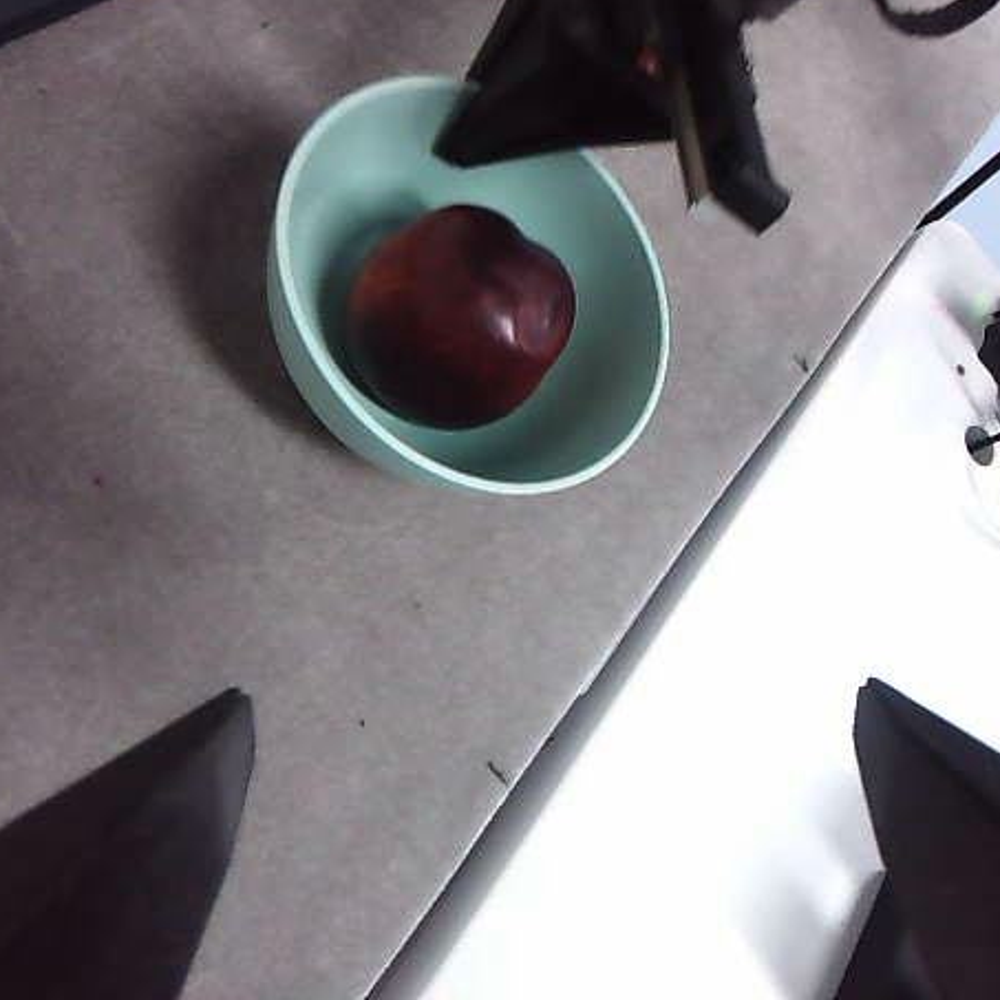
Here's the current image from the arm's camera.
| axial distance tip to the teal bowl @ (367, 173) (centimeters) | 21 |
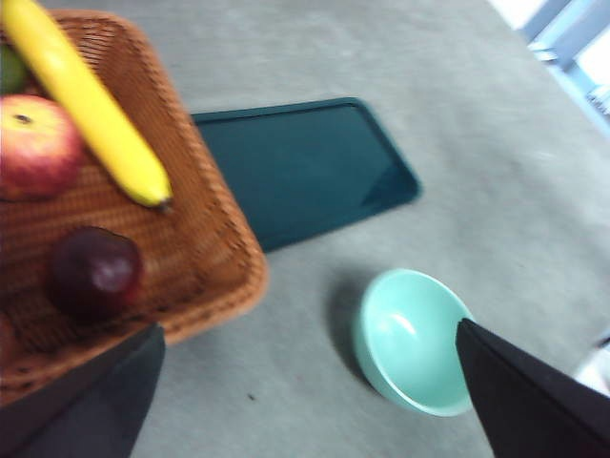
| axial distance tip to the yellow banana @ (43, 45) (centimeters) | 25 |
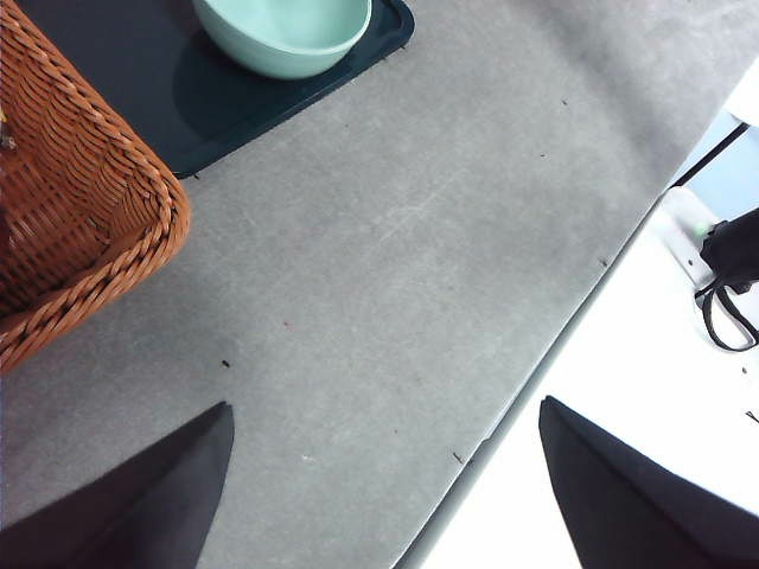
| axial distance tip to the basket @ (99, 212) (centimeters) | 19 |
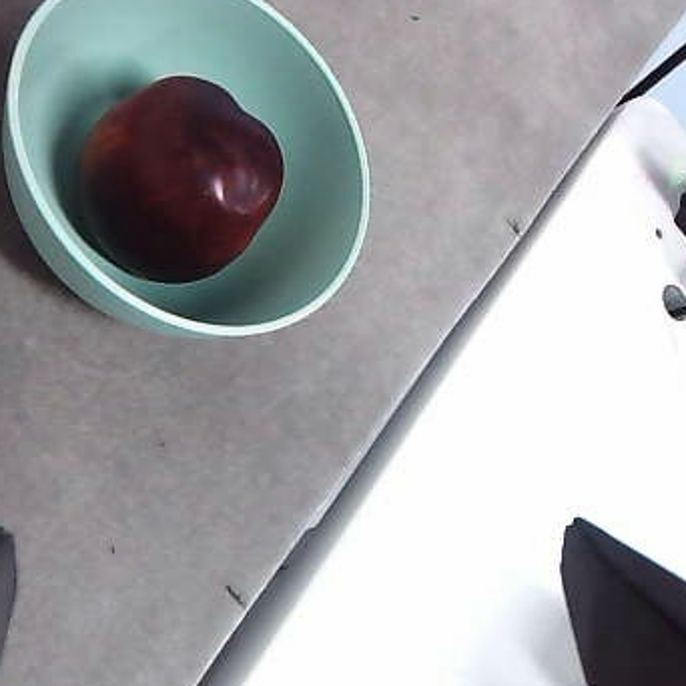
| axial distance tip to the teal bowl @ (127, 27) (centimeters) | 21 |
